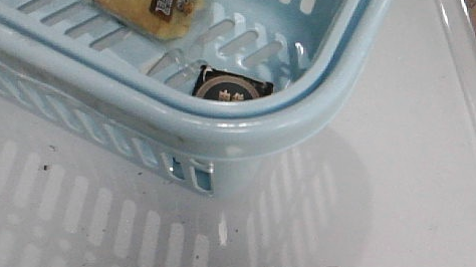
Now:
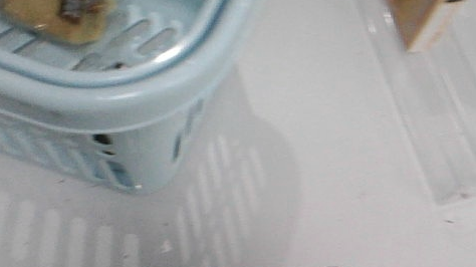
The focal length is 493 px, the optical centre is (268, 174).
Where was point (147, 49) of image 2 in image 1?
[229, 50]
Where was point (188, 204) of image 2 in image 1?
[258, 212]
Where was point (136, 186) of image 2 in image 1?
[214, 190]
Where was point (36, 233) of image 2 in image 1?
[112, 222]
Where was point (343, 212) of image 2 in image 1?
[412, 239]
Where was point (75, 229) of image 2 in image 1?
[149, 223]
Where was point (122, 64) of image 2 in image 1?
[206, 66]
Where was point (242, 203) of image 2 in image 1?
[311, 217]
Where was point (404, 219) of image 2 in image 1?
[472, 254]
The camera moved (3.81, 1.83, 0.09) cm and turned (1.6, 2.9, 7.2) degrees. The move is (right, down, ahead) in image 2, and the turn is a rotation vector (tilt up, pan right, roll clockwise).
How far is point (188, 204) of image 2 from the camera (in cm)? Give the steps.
Same point in image 1: (258, 212)
Lens distortion: small
Without the rotation = (258, 212) rotated by (-1.6, -2.9, -7.2) degrees = (239, 228)
Disparity in x = 239 - 188 = 51 px
Pixels from centre = 239 - 268 = -29 px
Depth = (focal length * move right - pixels from centre * move ahead) / disparity = (493 * 3.81 - (-29) * 0.09) / 51 = (1878.33 - (-2.61)) / 51 = 1880.94 / 51 = 36.9 cm
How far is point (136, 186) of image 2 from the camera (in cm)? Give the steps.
Same point in image 1: (214, 190)
Lens distortion: small
Without the rotation = (214, 190) rotated by (-1.6, -2.9, -7.2) degrees = (192, 212)
Disparity in x = 192 - 136 = 56 px
Pixels from centre = 192 - 268 = -76 px
Depth = (focal length * move right - pixels from centre * move ahead) / disparity = (493 * 3.81 - (-76) * 0.09) / 56 = (1878.33 - (-6.84)) / 56 = 1885.17 / 56 = 33.7 cm
